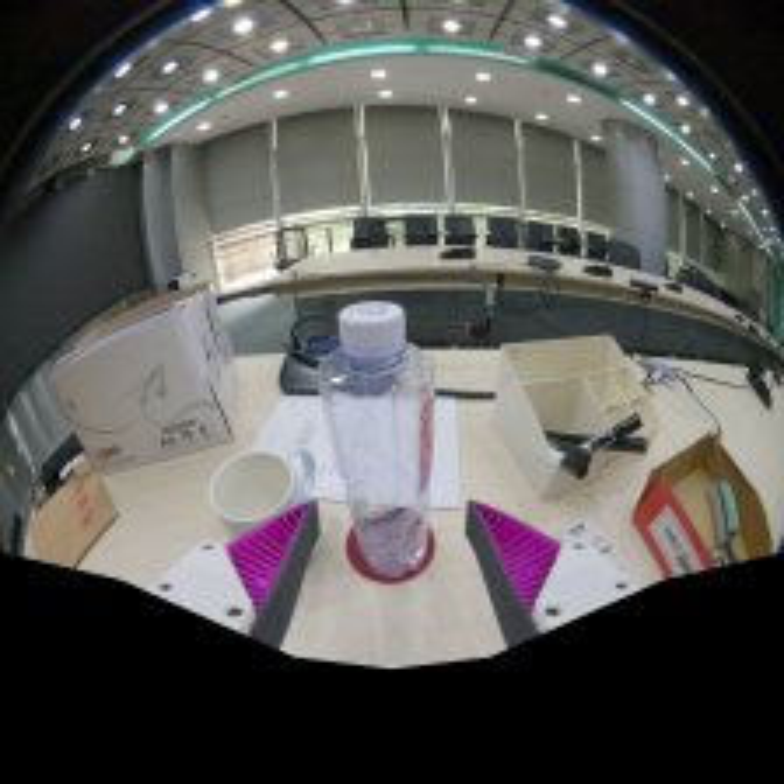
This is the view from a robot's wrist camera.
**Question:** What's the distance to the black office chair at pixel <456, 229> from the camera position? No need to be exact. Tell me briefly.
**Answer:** I'd say 418 centimeters.

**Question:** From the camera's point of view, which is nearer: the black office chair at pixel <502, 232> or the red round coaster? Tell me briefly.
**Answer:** The red round coaster is in front.

